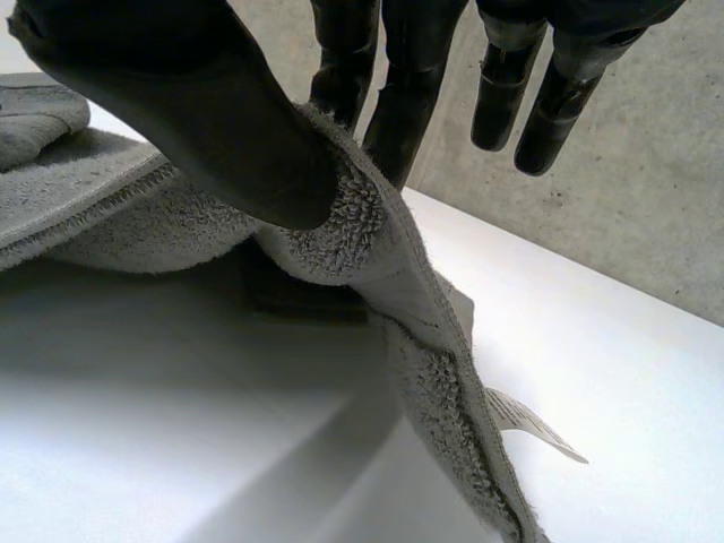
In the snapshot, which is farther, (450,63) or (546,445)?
(450,63)

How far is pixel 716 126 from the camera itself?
0.519 meters

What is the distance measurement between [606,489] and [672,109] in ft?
1.572

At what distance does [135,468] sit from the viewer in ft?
0.629

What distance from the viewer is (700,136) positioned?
1.735 feet

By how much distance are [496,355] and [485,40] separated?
0.486m

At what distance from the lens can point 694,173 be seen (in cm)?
54.0

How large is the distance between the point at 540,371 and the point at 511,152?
1.281 ft

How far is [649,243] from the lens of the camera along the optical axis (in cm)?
58.1

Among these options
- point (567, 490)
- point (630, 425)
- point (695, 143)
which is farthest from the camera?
point (695, 143)

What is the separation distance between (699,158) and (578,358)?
0.333 m

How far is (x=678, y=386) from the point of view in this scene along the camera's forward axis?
398 mm

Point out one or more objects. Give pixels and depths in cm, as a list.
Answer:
- small white label (533, 425): 29.3 cm

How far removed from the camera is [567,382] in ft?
1.180

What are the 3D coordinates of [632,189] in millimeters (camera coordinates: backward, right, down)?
(-578, 359, -102)

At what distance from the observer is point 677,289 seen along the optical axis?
576 millimetres

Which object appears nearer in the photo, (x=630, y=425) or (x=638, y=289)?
(x=630, y=425)

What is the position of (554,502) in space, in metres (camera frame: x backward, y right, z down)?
(-0.258, 0.115, 0.137)
